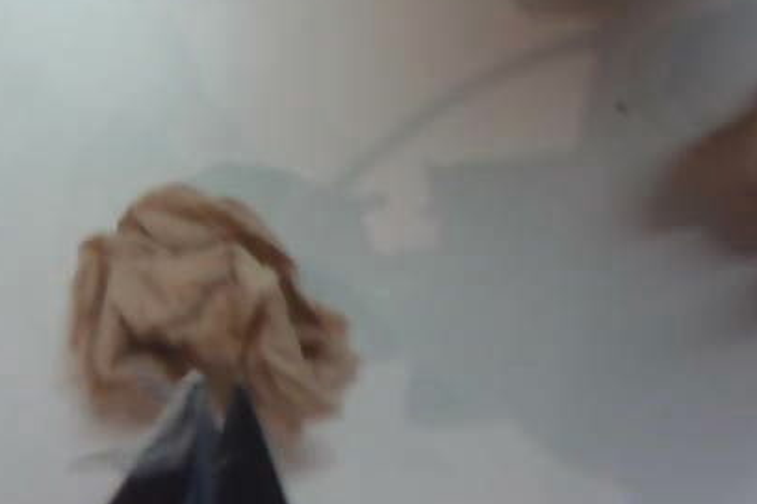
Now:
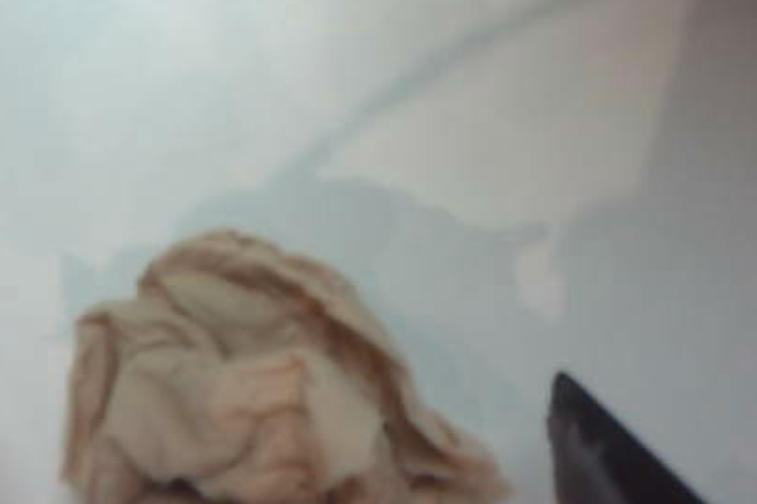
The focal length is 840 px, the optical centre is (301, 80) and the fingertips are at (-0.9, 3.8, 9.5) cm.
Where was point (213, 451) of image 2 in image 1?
[176, 308]
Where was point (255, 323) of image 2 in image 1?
[197, 241]
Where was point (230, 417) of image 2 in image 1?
[187, 286]
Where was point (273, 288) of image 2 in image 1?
[210, 218]
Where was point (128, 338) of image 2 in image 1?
[115, 254]
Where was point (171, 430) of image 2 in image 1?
[149, 297]
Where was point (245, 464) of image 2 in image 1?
[195, 318]
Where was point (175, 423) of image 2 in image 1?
[151, 293]
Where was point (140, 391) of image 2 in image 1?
[128, 277]
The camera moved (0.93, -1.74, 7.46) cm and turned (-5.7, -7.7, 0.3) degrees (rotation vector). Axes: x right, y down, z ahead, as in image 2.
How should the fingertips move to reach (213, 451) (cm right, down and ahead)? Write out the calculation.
Match in image 1: (176, 308)
Lens distortion: small
With the camera's turn undone = (176, 308) rotated by (5.7, 7.7, -0.3) degrees = (292, 219)
Disparity in y = 219 - 451 = -232 px
Pixels from centre = 219 - 80 = 139 px
Depth = (focal length * move down - pixels from centre * move ahead) / disparity = (840 * (-1.74) - 139 * 7.46) / (-232) = (-1461.6 - 1036.94) / (-232) = -2498.54 / (-232) = 10.8 cm
Right of the camera = (x - centre x) * depth / focal length = (213 - 301) * 10.8 / 840 = -1.1 cm
Down from the camera = (y - centre y) * depth / focal length = (451 - 80) * 10.8 / 840 = 4.8 cm
From the fingertips = (right, down, depth) - fingertips = (-1.1, 4.8, 10.8) - (-0.9, 3.8, 9.5) = (-0.2, 1.0, 1.3) cm
If I closed now, would that point be between the fingertips? maybe
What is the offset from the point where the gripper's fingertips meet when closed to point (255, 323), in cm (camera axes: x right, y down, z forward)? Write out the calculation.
Match in image 1: (197, 241)
Lens distortion: small
With the camera's turn undone = (197, 241) rotated by (5.7, 7.7, -0.3) degrees = (312, 155)
Disparity in y = 155 - 323 = -168 px
Pixels from centre = 155 - 80 = 75 px
Depth = (focal length * move down - pixels from centre * move ahead) / disparity = (840 * (-1.74) - 75 * 7.46) / (-168) = (-1461.6 - 559.5) / (-168) = -2021.1 / (-168) = 12.0 cm
Right of the camera = (x - centre x) * depth / focal length = (255 - 301) * 12.0 / 840 = -0.7 cm
Down from the camera = (y - centre y) * depth / focal length = (323 - 80) * 12.0 / 840 = 3.5 cm
From the fingertips = (right, down, depth) - fingertips = (-0.7, 3.5, 12.0) - (-0.9, 3.8, 9.5) = (0.2, -0.3, 2.5) cm
If I closed now, would that point be between the fingertips? no
